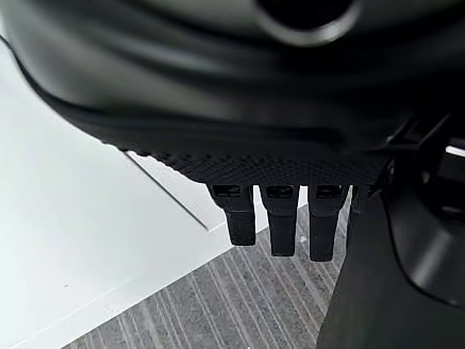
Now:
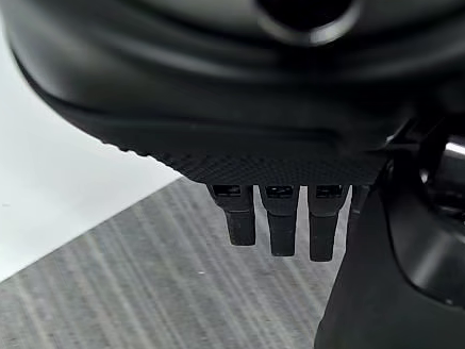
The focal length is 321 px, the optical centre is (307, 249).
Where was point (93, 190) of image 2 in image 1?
[150, 263]
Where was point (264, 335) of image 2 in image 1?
out of view
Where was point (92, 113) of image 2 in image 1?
on the gripper
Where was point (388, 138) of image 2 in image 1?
on the gripper
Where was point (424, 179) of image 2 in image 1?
on the gripper
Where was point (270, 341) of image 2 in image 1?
out of view
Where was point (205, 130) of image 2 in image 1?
on the gripper
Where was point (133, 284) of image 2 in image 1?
out of view
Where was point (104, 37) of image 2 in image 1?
on the gripper
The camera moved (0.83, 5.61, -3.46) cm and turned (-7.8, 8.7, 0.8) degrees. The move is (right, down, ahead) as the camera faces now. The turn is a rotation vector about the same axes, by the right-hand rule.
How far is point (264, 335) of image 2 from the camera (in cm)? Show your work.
Match in image 1: out of view, so can't triangulate
Estimated depth ≈ 58.5 cm
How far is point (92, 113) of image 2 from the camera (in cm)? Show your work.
Match in image 1: it moves with the camera, so can't triangulate
Estimated depth ≈ 5.9 cm
